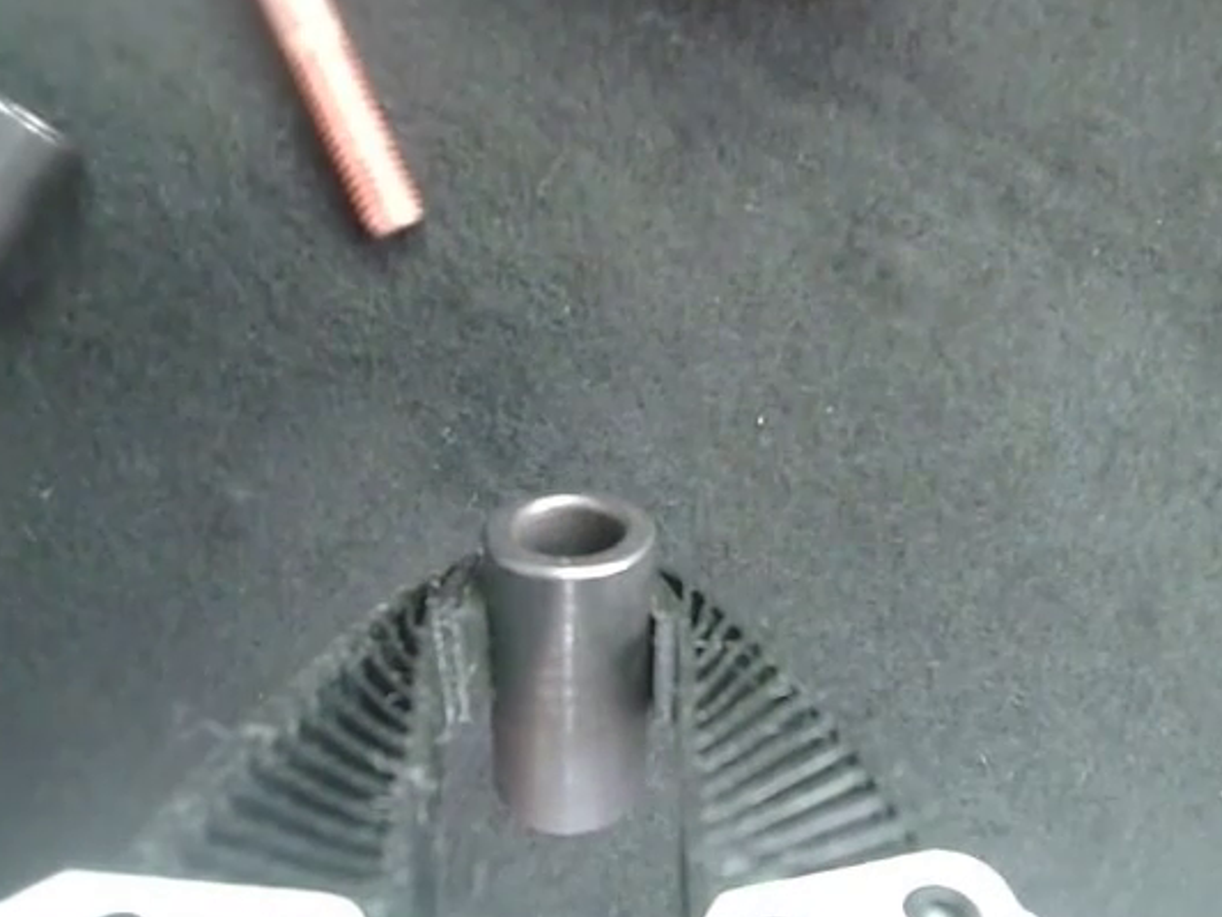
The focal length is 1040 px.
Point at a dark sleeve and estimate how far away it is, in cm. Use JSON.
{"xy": [568, 676], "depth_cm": 11.3}
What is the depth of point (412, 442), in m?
0.17
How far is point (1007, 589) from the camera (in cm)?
17.6
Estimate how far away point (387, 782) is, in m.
0.09
